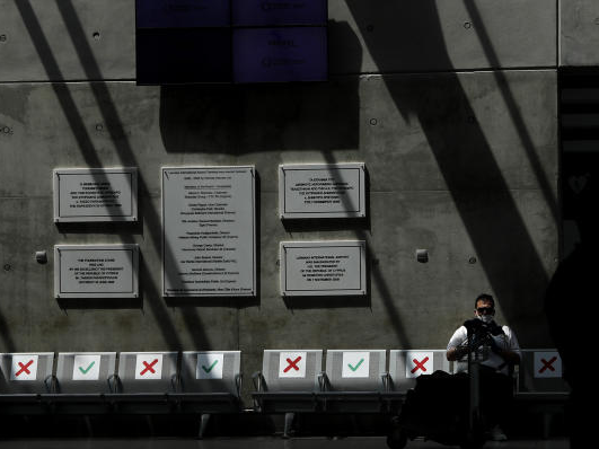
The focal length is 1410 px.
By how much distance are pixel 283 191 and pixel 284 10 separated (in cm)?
203

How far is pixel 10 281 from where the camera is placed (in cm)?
1627

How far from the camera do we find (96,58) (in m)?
16.1

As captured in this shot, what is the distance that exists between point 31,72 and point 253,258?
3.34m

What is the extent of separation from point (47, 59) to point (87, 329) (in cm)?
316

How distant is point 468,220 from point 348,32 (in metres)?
2.52

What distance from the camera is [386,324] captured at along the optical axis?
52.4ft

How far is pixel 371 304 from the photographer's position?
16.0 metres

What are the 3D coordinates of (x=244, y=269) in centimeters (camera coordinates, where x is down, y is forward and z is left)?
(51, 1603, 63)

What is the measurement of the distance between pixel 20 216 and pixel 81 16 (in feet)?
7.91

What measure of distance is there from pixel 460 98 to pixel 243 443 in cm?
452

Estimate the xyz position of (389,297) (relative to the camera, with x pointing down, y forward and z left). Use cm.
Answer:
(82, 1598, -102)

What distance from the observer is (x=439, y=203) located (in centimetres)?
1592

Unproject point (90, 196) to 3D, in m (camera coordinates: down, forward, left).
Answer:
(-0.32, 16.14, 2.40)

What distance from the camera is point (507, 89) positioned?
15.8 metres

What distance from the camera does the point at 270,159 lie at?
1604cm

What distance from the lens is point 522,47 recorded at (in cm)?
1578

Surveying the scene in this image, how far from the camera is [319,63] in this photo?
51.4 ft
